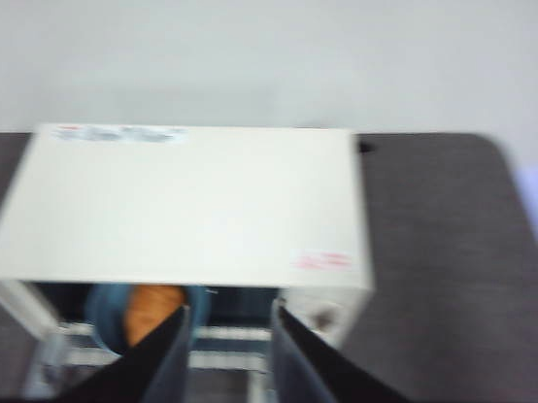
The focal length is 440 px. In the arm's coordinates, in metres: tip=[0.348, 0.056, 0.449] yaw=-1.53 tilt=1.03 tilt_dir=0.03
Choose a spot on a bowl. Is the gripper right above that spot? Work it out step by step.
Bowl: pixel (106, 315)
Going straight down, the gripper lands: below the picture
Error right in the picture ≈ -0.130 m
Error up in the picture ≈ 0.154 m
Picture right, in the arm's axes = (cos(yaw), sin(yaw)) = (cos(-1.53), sin(-1.53)) = (0.041, -0.999)
Picture up, in the arm's axes = (-sin(yaw), cos(yaw)) = (0.999, 0.041)
Move = error right · picture right + error up · picture up = -0.130 · (0.041, -0.999) + 0.154 · (0.999, 0.041) = (0.149, 0.136) m
Target = tip + move = (0.348, 0.056) + (0.149, 0.136) = (0.497, 0.192) m
Length of the move = √(0.149² + 0.136²) = 0.202 m
Lined up (within 0.02 m)? 0.202 ≥ 0.02, so no
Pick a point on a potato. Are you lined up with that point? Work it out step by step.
Potato: pixel (152, 309)
Going straight down, the gripper lands: below the picture
Error right in the picture ≈ -0.076 m
Error up in the picture ≈ 0.147 m
Picture right, in the arm's axes = (cos(yaw), sin(yaw)) = (cos(-1.53), sin(-1.53)) = (0.041, -0.999)
Picture up, in the arm's axes = (-sin(yaw), cos(yaw)) = (0.999, 0.041)
Move = error right · picture right + error up · picture up = -0.076 · (0.041, -0.999) + 0.147 · (0.999, 0.041) = (0.144, 0.082) m
Target = tip + move = (0.348, 0.056) + (0.144, 0.082) = (0.492, 0.138) m
Length of the move = √(0.144² + 0.082²) = 0.166 m
Lined up (within 0.02 m)? 0.166 ≥ 0.02, so no
